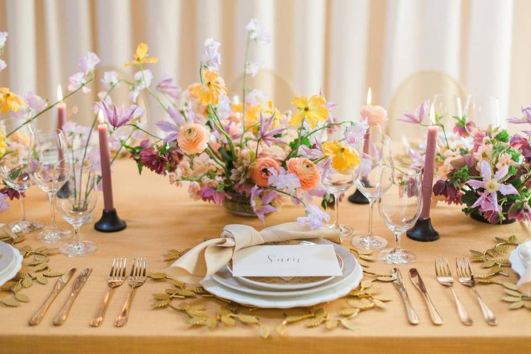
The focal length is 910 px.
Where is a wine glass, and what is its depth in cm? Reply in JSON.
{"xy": [370, 181], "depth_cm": 178.0}
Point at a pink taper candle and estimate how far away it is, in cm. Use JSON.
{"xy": [105, 164], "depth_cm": 189.7}
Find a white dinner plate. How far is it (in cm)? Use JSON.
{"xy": [285, 299], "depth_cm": 151.0}
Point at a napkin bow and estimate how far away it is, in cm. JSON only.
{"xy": [234, 242], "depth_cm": 164.2}
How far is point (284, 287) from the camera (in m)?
1.513
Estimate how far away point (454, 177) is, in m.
1.851
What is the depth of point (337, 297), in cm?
151.6
